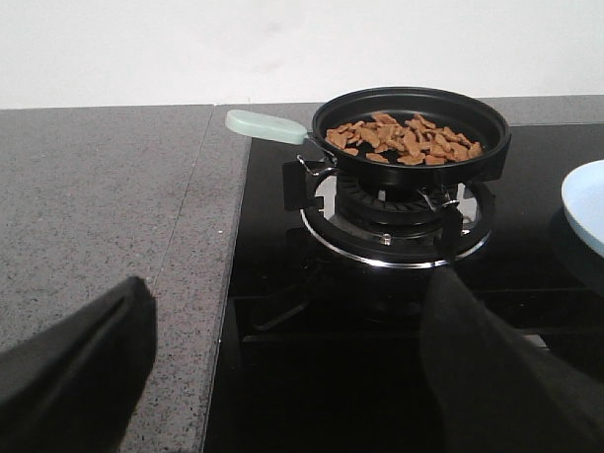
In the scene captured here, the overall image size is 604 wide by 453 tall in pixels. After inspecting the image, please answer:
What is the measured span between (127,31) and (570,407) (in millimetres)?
671

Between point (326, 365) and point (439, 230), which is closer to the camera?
point (326, 365)

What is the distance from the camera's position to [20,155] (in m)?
0.573

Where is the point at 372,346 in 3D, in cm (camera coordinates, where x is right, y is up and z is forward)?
(4.8, -8.2, 33.6)

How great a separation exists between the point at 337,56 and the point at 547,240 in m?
0.367

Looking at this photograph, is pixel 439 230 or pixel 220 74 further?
pixel 220 74

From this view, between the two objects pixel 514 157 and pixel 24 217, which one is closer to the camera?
pixel 24 217

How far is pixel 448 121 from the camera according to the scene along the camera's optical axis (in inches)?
18.10

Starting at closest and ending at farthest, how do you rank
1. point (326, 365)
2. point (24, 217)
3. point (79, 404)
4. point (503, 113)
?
point (79, 404) < point (326, 365) < point (24, 217) < point (503, 113)

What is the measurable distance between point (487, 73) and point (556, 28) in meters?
0.097

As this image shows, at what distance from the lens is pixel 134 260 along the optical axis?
0.419 metres

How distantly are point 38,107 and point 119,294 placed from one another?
69.9 cm

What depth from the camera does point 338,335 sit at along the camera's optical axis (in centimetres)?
34.4

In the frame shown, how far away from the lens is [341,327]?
0.350 m

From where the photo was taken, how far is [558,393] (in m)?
0.073

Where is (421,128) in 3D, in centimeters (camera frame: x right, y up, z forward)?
(10.7, 8.7, 42.9)

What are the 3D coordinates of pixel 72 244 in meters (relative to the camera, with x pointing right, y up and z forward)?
(-0.206, -0.016, 0.438)

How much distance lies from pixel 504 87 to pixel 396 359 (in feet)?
1.643

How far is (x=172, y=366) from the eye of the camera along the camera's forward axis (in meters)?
0.332

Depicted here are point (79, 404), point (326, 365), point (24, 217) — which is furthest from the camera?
point (24, 217)

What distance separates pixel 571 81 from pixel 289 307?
557 millimetres

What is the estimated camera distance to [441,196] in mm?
371

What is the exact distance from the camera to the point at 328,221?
1.398 ft
